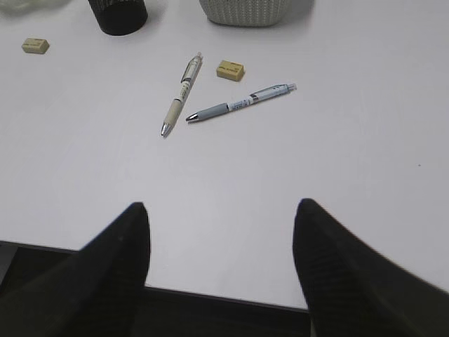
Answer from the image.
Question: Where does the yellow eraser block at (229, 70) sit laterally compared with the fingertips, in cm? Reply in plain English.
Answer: Should be 1.6 centimeters to the right.

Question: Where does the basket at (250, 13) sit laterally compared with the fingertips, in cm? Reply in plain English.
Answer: Should be 4.7 centimeters to the right.

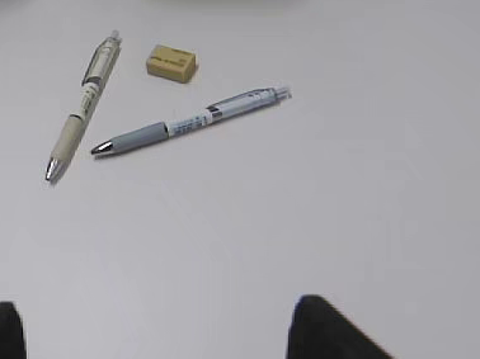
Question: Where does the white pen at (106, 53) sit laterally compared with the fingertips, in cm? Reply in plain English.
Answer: Should be 3.1 centimeters to the left.

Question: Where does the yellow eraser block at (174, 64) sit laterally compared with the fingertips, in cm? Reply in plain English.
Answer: Should be 1.9 centimeters to the right.

